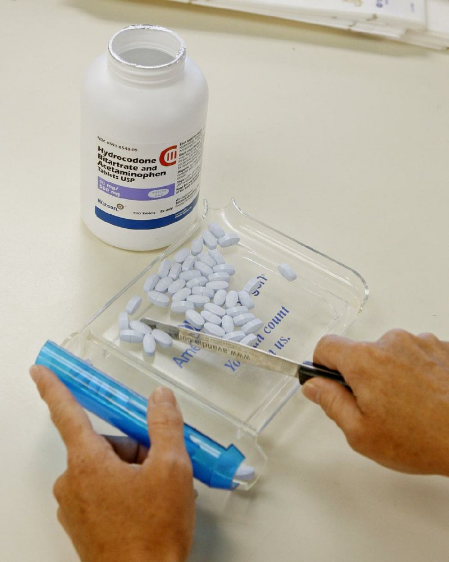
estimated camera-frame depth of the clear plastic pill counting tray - 28.5 in
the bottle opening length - 1.9 in
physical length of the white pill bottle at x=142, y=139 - 5.5 in
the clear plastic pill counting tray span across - 6.1 in
